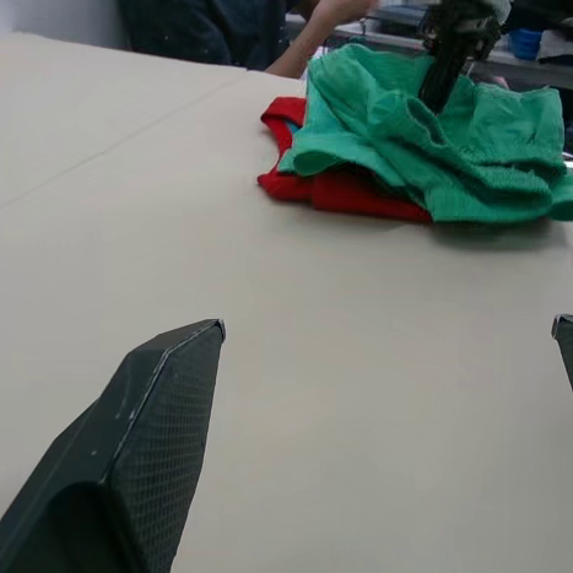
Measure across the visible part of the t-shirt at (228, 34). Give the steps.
Physical size ≈ 31.1 cm
Opposite edges: (129, 34), (286, 34)
Apparent size = 286 - 129 = 157 px
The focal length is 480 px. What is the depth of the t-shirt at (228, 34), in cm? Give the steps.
Distance = focal length · physical size / apparent size = 480 · 31.1 / 157 = 95.1 cm
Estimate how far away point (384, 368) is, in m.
0.24
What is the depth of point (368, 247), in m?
0.33
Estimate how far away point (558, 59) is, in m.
0.93
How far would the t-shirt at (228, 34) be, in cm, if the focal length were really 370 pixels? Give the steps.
Distance = focal length · physical size / apparent size = 370 · 31.1 / 157 = 73.3 cm
